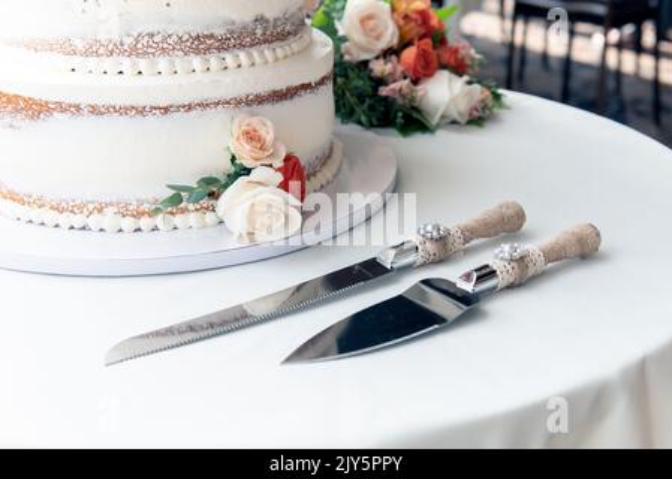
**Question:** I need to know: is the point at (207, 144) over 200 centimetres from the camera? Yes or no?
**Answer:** no

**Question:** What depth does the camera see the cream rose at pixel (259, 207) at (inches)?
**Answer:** 37 inches

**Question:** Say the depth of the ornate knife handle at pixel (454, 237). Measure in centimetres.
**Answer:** 96 centimetres

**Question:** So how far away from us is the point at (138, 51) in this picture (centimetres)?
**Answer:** 95 centimetres

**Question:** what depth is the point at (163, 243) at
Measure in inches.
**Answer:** 38 inches

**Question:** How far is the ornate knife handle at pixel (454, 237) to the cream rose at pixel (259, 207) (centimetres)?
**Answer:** 14 centimetres

